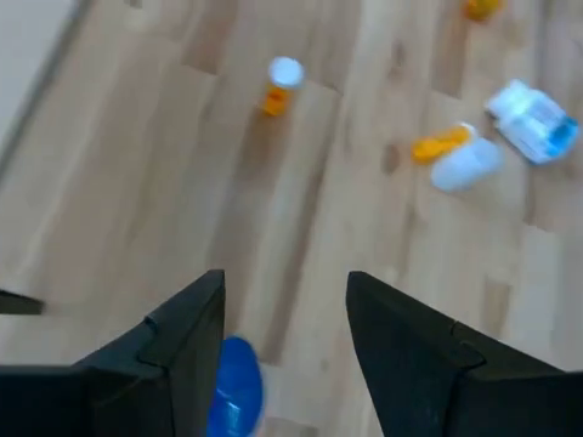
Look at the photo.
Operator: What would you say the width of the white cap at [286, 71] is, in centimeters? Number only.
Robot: 2.9
